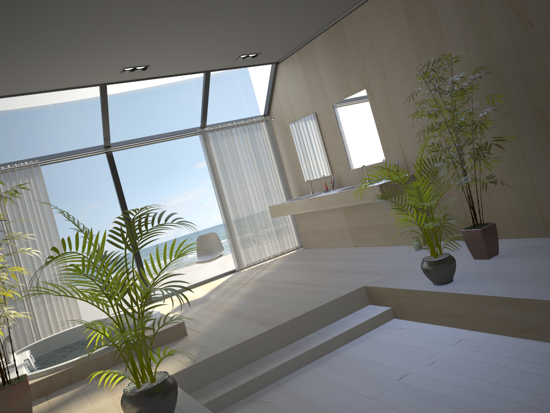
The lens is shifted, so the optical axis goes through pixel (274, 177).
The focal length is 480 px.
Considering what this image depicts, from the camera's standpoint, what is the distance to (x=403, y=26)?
4860mm

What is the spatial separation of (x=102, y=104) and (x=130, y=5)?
2249 millimetres

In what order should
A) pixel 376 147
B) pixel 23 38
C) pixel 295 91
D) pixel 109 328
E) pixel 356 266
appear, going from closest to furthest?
pixel 109 328
pixel 23 38
pixel 356 266
pixel 376 147
pixel 295 91

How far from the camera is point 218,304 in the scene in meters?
5.06

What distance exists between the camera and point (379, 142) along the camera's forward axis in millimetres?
5533

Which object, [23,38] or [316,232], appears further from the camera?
[316,232]

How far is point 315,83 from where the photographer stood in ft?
20.6

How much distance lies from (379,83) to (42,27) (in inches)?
134

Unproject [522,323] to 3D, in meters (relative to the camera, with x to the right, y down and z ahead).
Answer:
(1.52, 0.89, 2.92)

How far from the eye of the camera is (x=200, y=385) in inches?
131

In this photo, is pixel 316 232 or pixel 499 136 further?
pixel 316 232

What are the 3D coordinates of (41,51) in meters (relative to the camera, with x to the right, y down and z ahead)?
(-2.07, -1.12, 4.22)

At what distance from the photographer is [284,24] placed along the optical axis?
5.31 m

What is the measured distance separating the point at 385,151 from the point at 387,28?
1355 millimetres

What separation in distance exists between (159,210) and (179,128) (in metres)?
2.97

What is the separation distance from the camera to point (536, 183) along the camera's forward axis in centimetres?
406

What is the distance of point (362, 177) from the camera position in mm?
5912

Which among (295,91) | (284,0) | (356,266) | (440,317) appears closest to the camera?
(440,317)

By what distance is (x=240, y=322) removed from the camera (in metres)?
4.10

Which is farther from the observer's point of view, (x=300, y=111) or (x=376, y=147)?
(x=300, y=111)

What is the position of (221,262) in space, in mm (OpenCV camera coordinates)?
(-1920, 2992, 16911)

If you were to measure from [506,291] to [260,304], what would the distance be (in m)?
2.23

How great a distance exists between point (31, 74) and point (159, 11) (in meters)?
1.60
